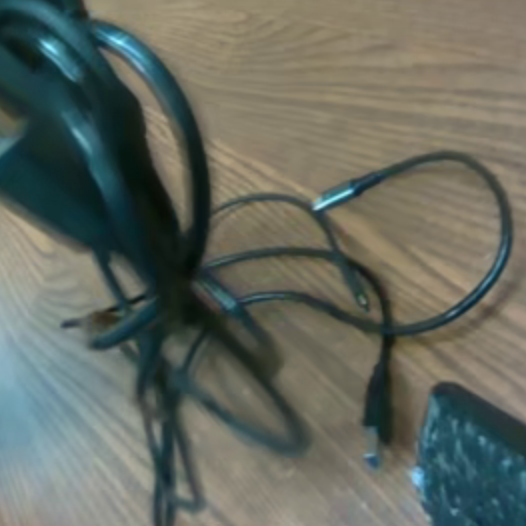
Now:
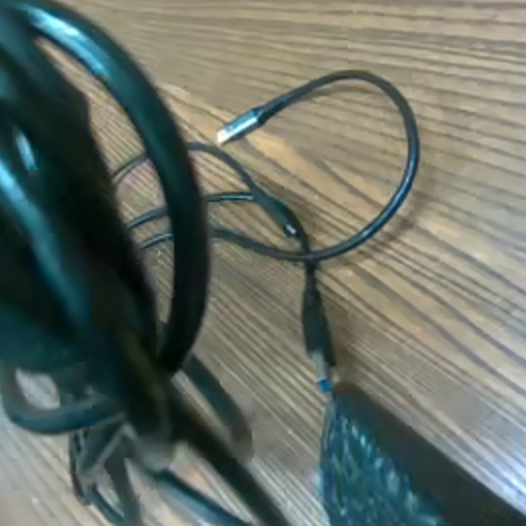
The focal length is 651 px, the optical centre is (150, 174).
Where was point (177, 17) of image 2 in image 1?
[266, 97]
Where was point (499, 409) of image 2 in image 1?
out of view
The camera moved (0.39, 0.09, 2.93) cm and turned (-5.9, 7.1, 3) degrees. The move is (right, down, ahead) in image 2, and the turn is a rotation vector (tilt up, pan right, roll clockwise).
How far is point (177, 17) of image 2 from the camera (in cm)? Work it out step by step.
In image 1: (266, 97)
Lens distortion: small
Without the rotation = (266, 97) rotated by (5.9, -7.1, -3) degrees = (180, 26)
Parallax in y = 26 - 17 = 9 px, too small to triangulate
Depth by eye ~ 48.3 cm
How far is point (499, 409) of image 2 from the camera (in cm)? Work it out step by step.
In image 1: out of view, so can't triangulate
Depth by eye ~ 24.1 cm
